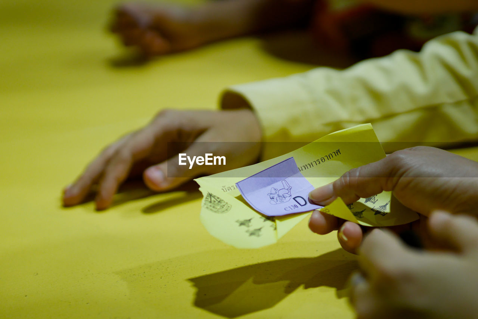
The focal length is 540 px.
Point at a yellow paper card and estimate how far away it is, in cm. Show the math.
Location: (317, 172)
Opposite edges: (201, 216), (384, 156)
Apparent size = √((384 − 201)² + (216 − 156)²) = 193 px
Actual size ≈ 13.2 cm
Distance = focal length × actual size / apparent size = 540 × 13.2 / 193 = 36.9 cm
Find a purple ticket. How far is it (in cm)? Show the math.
Location: (278, 189)
Opposite edges: (237, 188), (313, 189)
Apparent size = √((313 − 237)² + (189 − 188)²) = 76 px
Actual size ≈ 5.1 cm
Distance = focal length × actual size / apparent size = 540 × 5.1 / 76 = 36.2 cm
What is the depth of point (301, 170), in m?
0.38
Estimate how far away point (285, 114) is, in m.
0.50
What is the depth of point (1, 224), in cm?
43.7
